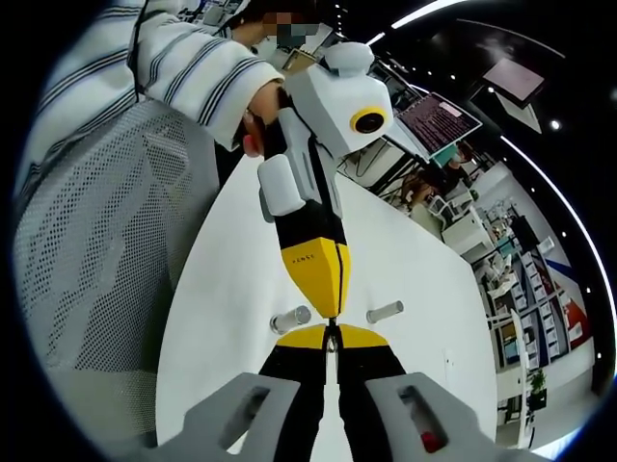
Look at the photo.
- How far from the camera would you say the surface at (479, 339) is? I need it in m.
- About 0.557 metres.
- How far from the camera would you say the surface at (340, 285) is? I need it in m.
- About 0.111 metres.
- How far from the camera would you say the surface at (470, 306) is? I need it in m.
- About 0.632 metres.
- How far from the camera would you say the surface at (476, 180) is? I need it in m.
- About 4.269 metres.
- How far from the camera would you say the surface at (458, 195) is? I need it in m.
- About 2.557 metres.
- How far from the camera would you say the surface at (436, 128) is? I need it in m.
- About 0.552 metres.
